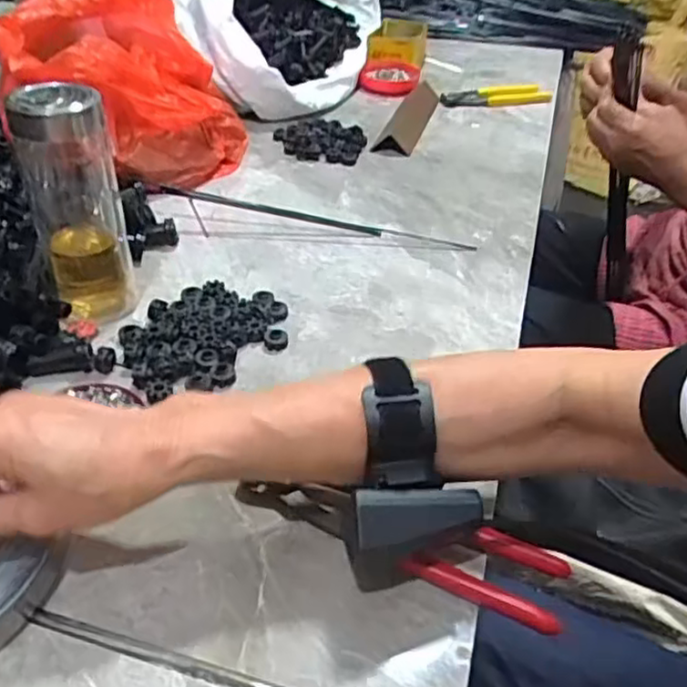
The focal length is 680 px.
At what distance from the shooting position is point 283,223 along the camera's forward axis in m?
0.683

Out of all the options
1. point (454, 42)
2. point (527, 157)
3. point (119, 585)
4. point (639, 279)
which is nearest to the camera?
point (119, 585)

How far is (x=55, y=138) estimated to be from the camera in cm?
46.1

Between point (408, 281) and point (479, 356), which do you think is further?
point (408, 281)

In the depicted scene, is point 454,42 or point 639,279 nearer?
point 639,279

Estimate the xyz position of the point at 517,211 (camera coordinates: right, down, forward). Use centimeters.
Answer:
(18.3, -13.9, 71.6)

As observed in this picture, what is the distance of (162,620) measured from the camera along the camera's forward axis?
1.180 ft

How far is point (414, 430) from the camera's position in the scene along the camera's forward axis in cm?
35.0

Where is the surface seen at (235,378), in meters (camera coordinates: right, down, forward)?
(-0.080, 0.026, 0.507)

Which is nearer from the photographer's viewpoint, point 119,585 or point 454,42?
point 119,585

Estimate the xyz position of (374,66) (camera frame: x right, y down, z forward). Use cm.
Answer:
(4.6, -40.1, 98.5)

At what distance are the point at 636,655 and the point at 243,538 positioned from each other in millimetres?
297

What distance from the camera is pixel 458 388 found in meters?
0.354

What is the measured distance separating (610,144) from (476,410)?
498 millimetres

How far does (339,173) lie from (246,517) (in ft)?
1.582

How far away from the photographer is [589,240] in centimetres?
104.1

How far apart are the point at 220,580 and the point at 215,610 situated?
0.017 m

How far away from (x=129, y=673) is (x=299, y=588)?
0.095 metres

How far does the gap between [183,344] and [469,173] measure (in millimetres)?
435

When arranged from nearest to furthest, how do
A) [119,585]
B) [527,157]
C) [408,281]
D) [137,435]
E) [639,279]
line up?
[137,435]
[119,585]
[408,281]
[527,157]
[639,279]

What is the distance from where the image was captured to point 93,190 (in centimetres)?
52.7

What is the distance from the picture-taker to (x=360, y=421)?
35.0 cm

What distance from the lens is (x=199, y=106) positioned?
73.4 centimetres
